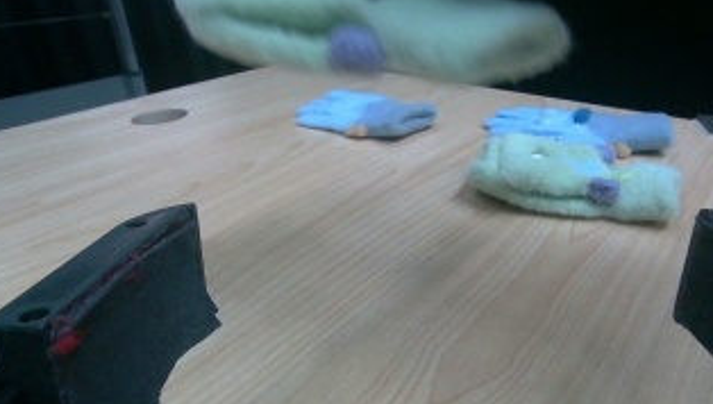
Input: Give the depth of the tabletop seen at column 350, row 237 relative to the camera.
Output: 26.0 centimetres
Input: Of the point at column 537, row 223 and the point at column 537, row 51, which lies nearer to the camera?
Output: The point at column 537, row 51
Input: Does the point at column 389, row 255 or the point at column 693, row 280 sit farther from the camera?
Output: The point at column 389, row 255
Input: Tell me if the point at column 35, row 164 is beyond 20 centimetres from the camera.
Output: Yes
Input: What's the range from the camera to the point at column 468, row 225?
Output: 26.3 centimetres
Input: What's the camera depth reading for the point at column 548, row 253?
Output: 23.5 centimetres
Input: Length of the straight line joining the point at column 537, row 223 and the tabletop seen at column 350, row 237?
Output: 10.1 centimetres
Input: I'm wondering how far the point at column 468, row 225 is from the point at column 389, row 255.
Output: 5.1 centimetres
